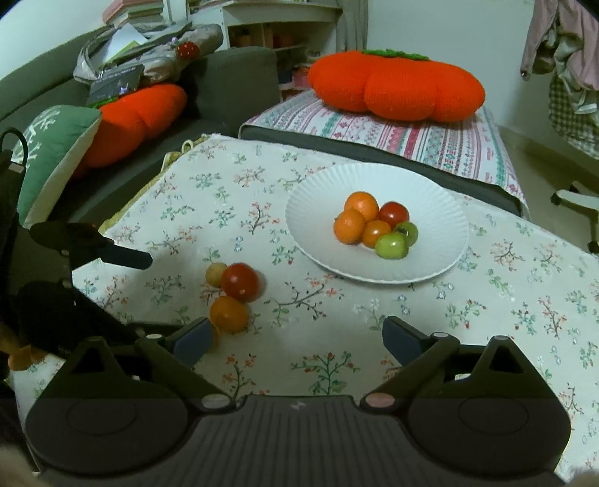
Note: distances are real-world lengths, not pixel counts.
how far between the point at <340, 122> and the point at <419, 30>
Round it. Spell it out. one hundred fifty-five centimetres
What distance is the white plate from the camera at? Round it. Spell it out. If something is missing from the image, reply 'skip'. thirty-one centimetres
At what distance from the camera does the point at <407, 432> appear? Round it. Spell it out. four centimetres
Does this frame include the floral-clothed bench? yes
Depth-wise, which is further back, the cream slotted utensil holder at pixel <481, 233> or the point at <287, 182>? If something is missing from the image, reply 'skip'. skip
